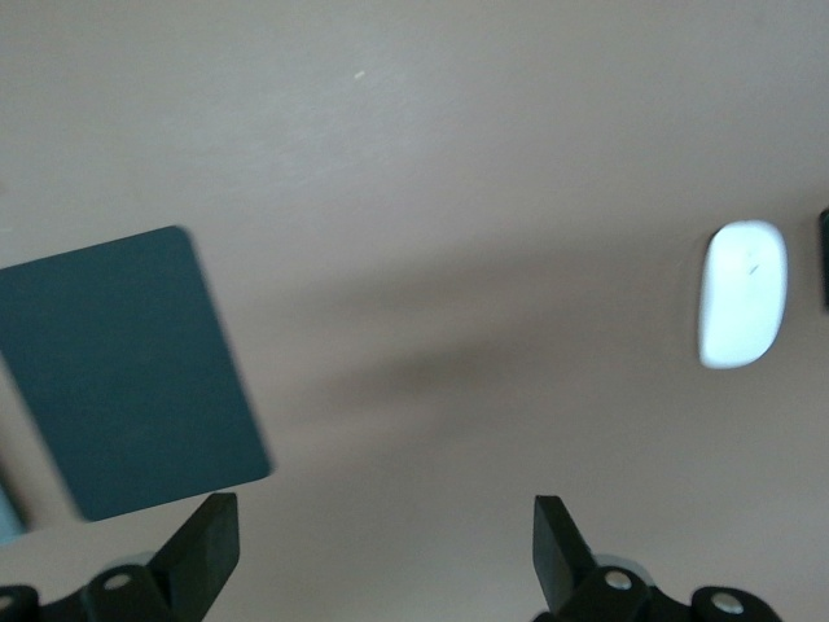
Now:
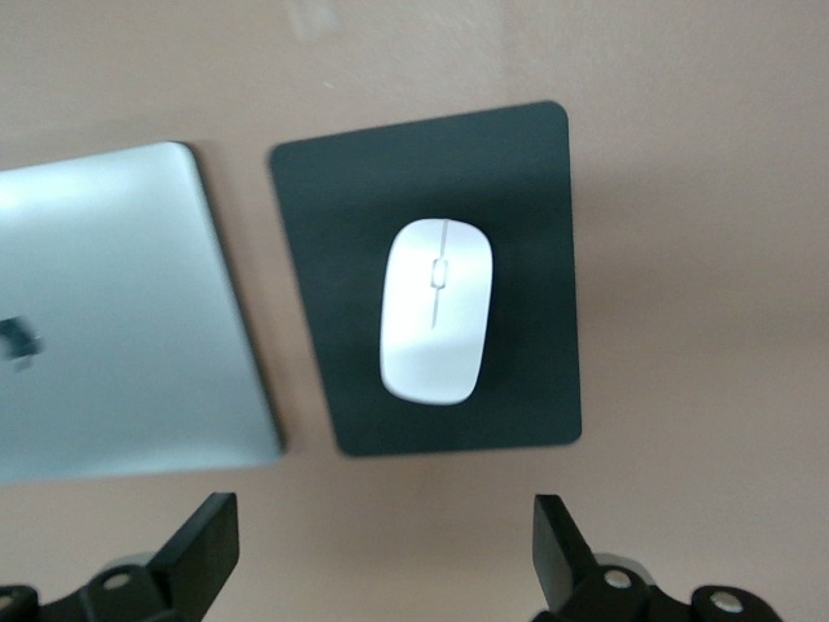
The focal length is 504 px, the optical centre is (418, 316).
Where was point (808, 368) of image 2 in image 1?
[417, 389]
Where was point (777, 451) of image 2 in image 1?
[420, 455]
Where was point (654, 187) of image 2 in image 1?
[265, 278]
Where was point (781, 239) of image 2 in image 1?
[363, 302]
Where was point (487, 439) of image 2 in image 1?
[202, 483]
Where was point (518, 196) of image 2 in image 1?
[171, 296]
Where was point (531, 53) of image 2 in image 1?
[154, 201]
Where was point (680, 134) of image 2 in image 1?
[270, 242]
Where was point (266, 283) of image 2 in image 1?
out of view
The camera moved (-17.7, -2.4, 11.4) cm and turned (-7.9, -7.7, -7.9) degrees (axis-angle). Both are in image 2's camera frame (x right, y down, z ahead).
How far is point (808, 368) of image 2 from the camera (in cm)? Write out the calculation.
In image 1: (417, 389)
Lens distortion: small
Corrected for the turn = (417, 389) rotated by (7.9, 7.7, 7.9) degrees = (479, 323)
Disparity in x = 479 - 808 = -329 px
Pixels from centre = 479 - 418 = 61 px
Depth = (focal length · move right - pixels from centre · move ahead) / disparity = (504 · (-17.7) - 61 · 11.4) / (-329) = (-8920.8 - 695.4) / (-329) = -9616.2 / (-329) = 29.2 cm
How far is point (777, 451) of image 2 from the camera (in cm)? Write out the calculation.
In image 1: (420, 455)
Lens distortion: small
Corrected for the turn = (420, 455) rotated by (7.9, 7.7, 7.9) degrees = (473, 387)
Disparity in x = 473 - 777 = -304 px
Pixels from centre = 473 - 418 = 55 px
Depth = (focal length · move right - pixels from centre · move ahead) / disparity = (504 · (-17.7) - 55 · 11.4) / (-304) = (-8920.8 - 627) / (-304) = -9547.8 / (-304) = 31.4 cm
